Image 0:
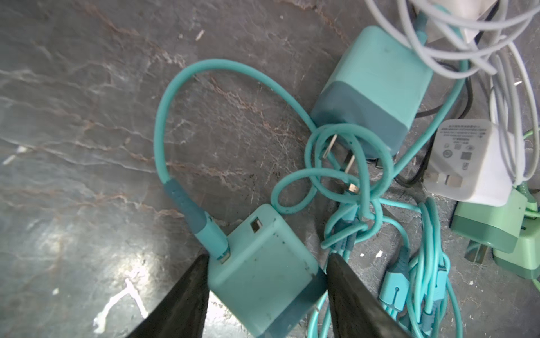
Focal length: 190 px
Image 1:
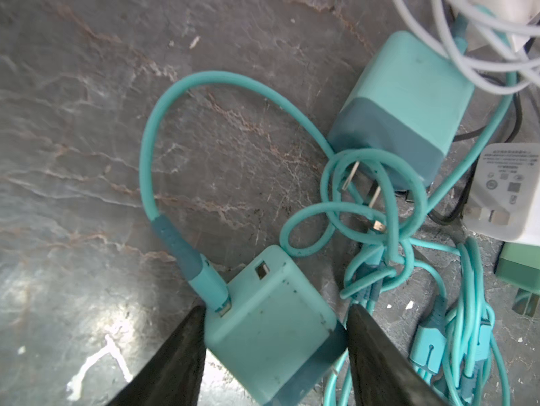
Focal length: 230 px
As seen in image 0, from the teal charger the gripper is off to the left.
